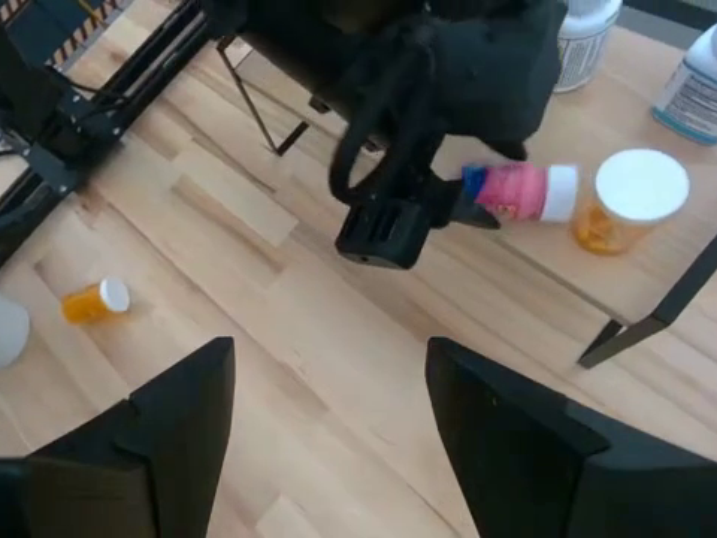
Operator: To move the white cap at pixel [641, 177] farther from the frame's centre, would a left or right pan of the camera help?
Robot: left
Operator: If the column index for the pink bottle at pixel [525, 192] were accidentally copied from the white cap at pixel [641, 177], would it be too small or too large, with columns numbered left to right?
Robot: too large
Operator: If you push the pink bottle at pixel [525, 192] toward the centre of the photo, on which side of it are you, left or right?
Robot: right
